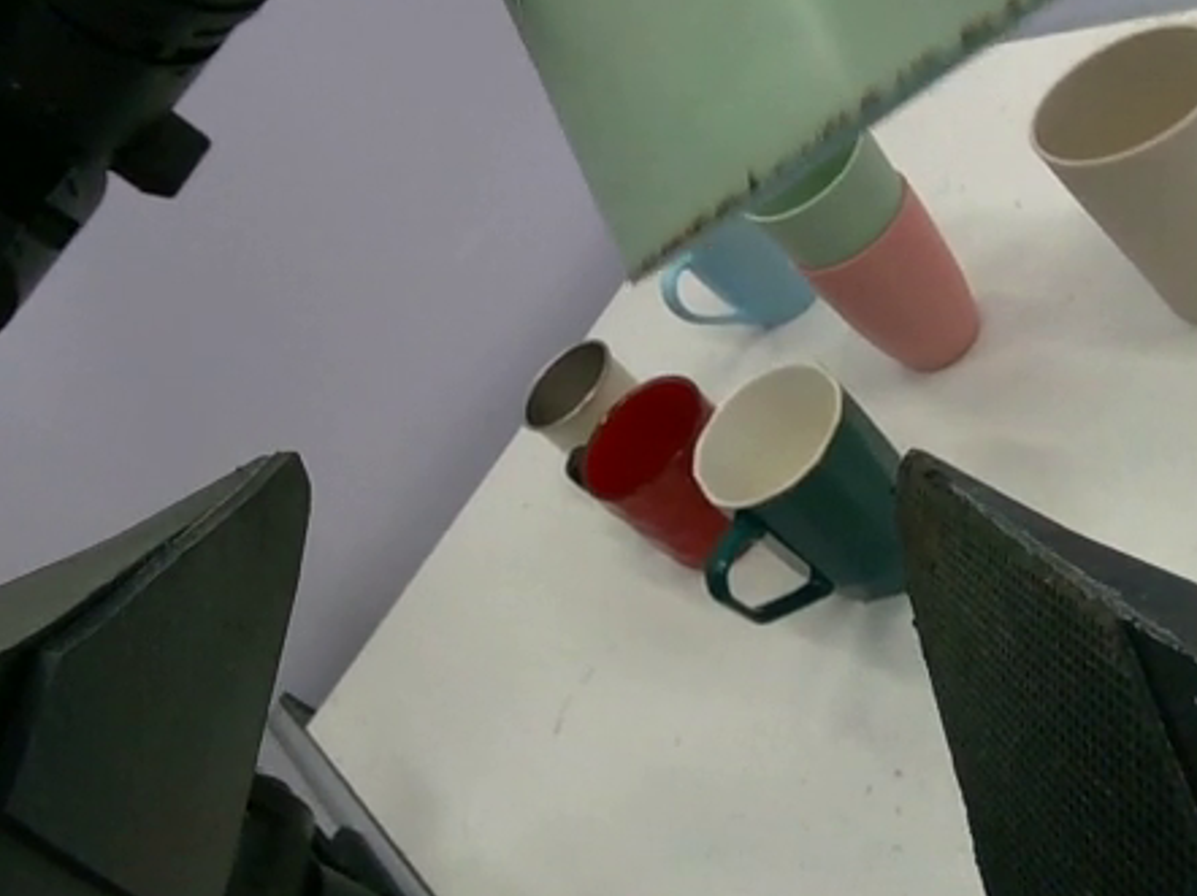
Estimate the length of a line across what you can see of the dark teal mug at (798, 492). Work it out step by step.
Physical span ~ 11.5 cm
Edges: (785, 366), (811, 603)
Span in pixels = sqrt((811 - 785)**2 + (603 - 366)**2) = 238 px
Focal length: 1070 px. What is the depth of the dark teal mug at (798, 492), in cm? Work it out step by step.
Depth = focal length * physical span / span in pixels = 1070 * 11.5 / 238 = 51.7 cm
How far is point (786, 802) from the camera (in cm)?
49.9
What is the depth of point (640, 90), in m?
0.17
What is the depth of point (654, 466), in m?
0.65
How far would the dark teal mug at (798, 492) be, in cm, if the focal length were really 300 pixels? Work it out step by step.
Depth = focal length * physical span / span in pixels = 300 * 11.5 / 238 = 14.5 cm
